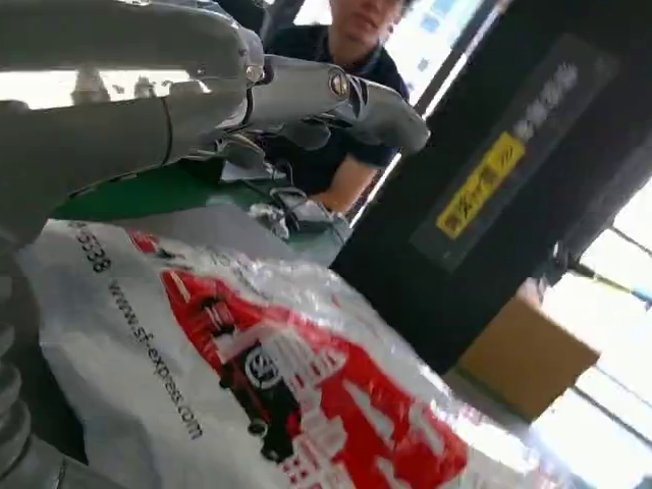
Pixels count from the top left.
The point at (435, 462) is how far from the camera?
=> 162 mm
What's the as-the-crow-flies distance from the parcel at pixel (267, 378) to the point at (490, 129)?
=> 295 mm
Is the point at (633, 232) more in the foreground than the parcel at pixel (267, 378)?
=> no
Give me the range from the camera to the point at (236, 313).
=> 195 mm
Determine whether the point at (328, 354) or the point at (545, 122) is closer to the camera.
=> the point at (328, 354)
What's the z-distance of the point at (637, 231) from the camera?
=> 2591 mm
